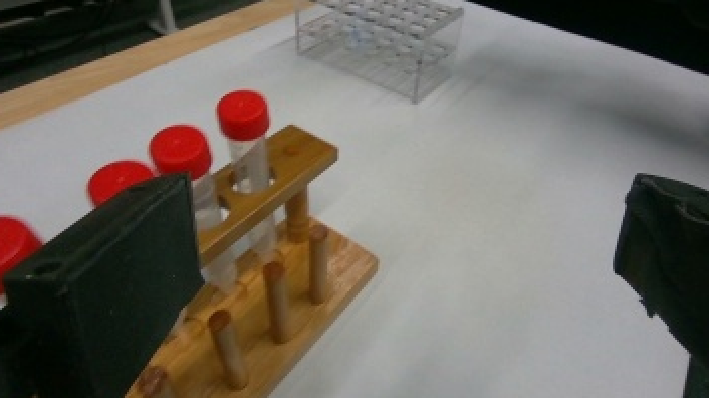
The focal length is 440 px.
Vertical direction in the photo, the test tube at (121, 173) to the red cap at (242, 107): up.
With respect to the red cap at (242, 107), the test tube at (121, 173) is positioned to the left in the frame.
